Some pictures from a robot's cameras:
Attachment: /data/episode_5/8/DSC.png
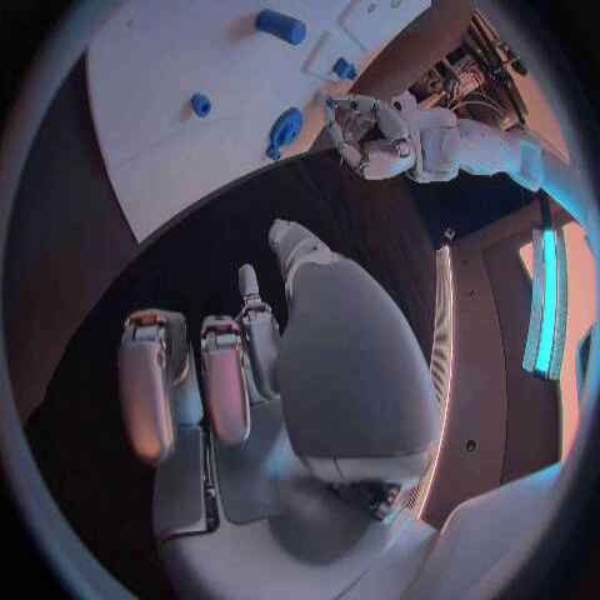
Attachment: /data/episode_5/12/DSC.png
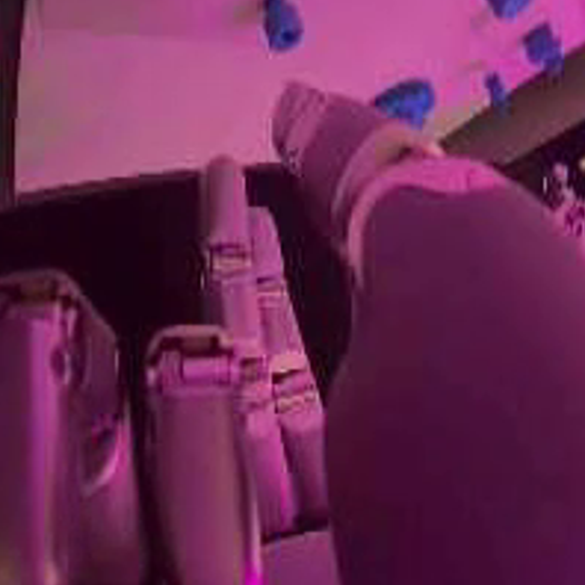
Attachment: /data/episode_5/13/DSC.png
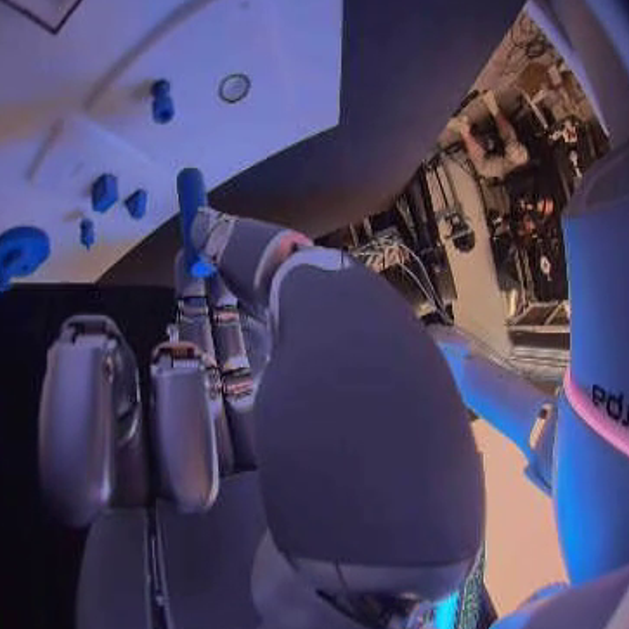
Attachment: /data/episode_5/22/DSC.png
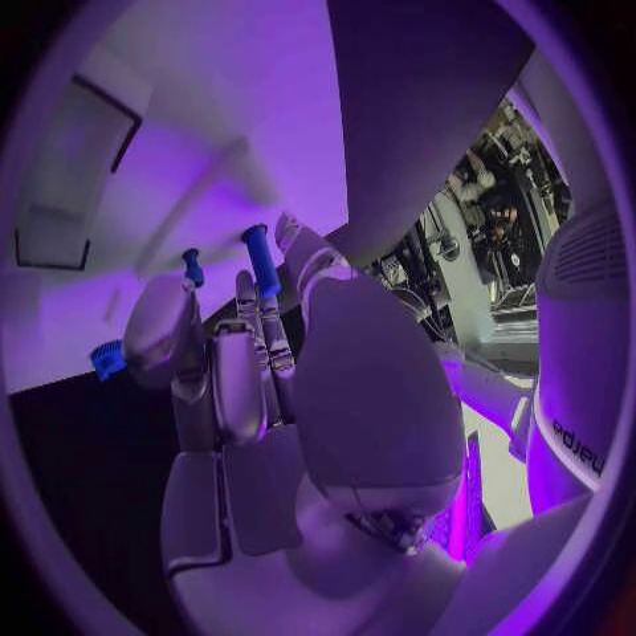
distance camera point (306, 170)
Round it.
10 cm.
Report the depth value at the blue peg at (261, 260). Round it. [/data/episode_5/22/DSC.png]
12 cm.
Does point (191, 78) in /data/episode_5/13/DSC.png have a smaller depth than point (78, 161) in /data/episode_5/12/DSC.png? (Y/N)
Y.
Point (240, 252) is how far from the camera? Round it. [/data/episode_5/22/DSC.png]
15 cm.
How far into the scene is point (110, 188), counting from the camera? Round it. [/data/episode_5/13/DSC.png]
12 cm.
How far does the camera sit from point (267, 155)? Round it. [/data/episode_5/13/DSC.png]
23 cm.
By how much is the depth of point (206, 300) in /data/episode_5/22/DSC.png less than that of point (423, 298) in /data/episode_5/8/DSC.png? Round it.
134 cm.
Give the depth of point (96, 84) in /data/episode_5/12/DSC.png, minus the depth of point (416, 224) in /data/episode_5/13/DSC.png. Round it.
-44 cm.
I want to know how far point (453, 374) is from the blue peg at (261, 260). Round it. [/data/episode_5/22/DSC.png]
49 cm.
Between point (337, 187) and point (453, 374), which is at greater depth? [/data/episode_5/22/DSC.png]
Point (453, 374).
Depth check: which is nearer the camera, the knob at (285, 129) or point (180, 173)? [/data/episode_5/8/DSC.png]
Point (180, 173).
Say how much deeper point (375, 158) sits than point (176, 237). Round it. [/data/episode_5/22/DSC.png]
4 cm.
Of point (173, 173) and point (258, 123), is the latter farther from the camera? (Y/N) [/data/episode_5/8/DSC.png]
Y.
